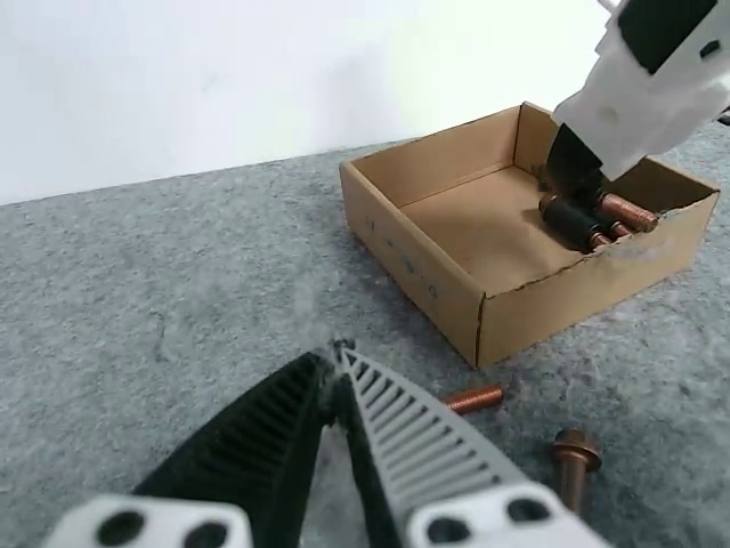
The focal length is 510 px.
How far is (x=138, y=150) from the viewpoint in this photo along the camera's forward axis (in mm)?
431

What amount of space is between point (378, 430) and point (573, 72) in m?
0.440

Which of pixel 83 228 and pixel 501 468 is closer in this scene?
pixel 501 468

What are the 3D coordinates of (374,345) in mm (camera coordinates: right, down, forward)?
(5, 38, 273)

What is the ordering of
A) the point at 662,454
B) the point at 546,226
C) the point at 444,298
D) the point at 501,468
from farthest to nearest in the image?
the point at 546,226, the point at 444,298, the point at 662,454, the point at 501,468

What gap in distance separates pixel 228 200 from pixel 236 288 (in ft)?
0.368

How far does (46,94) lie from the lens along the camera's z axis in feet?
1.296

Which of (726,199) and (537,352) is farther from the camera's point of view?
(726,199)

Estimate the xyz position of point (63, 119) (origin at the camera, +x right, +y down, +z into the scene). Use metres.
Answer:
(-0.239, -0.123, 0.408)

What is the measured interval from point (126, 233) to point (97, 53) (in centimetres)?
13.5

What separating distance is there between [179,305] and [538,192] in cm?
25.3

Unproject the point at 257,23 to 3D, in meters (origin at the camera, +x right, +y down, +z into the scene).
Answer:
(-0.081, -0.187, 0.386)

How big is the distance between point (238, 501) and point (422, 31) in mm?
403

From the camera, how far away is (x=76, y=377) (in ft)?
0.914

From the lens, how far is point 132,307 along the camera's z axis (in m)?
0.319

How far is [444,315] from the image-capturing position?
260 millimetres

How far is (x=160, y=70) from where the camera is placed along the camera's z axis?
39.6 cm

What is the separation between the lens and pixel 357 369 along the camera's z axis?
0.123m

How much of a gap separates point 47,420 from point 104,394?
28mm

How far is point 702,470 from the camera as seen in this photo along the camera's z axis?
202 millimetres

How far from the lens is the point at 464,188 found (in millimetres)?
378

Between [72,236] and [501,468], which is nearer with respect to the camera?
[501,468]

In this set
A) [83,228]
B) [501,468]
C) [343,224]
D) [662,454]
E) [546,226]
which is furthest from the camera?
[83,228]
